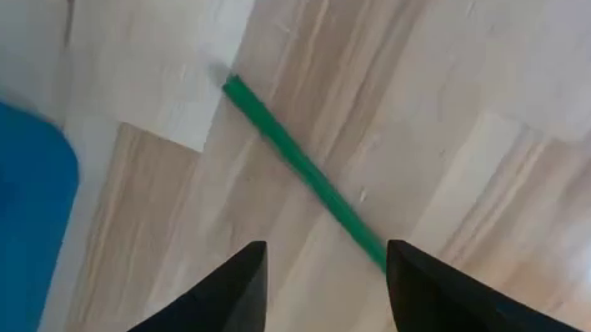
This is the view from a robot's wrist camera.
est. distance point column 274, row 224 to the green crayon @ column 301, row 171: 2.5 cm
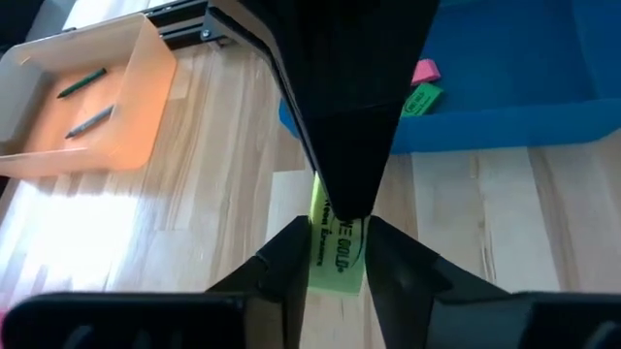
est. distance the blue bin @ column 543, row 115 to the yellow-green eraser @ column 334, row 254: 18.5 cm
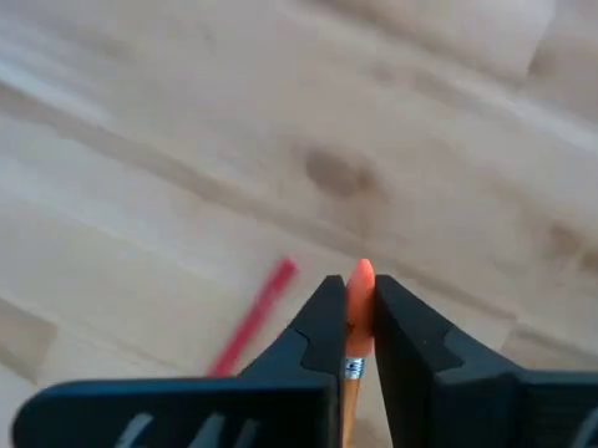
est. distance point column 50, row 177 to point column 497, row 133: 19.8 cm
